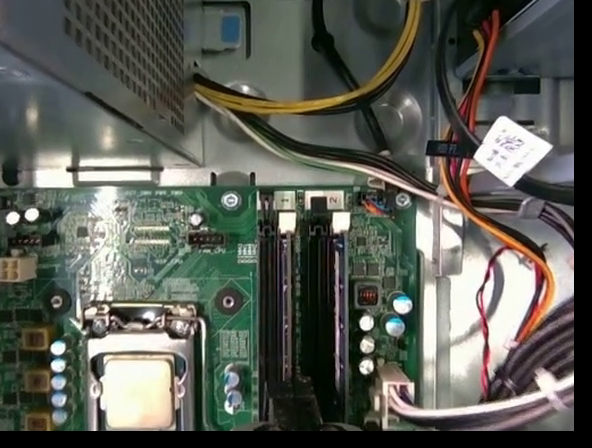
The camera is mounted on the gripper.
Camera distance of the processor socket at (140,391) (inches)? Measured from the camera, the processor socket at (140,391) is 7.3 in away.
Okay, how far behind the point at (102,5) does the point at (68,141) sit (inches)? Taking the point at (102,5) as the reference, the point at (68,141) is farther away by 1.5 in.
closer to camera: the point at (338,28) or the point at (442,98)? Comparing the point at (338,28) with the point at (442,98), the nearer to the camera is the point at (442,98).
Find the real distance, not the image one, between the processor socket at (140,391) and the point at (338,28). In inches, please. Between the processor socket at (140,391) and the point at (338,28), the distance is 7.0 in.
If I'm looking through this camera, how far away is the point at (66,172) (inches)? Relative to the camera, the point at (66,172) sits at a depth of 7.7 in.
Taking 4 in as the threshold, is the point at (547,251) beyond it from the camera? Yes
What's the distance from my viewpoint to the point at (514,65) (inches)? From the viewpoint of this photo, the point at (514,65) is 7.3 in away.
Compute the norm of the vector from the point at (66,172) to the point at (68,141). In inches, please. The distance of the point at (66,172) from the point at (68,141) is about 3.1 in.
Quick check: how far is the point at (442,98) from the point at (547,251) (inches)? The point at (442,98) and the point at (547,251) are 4.5 in apart.
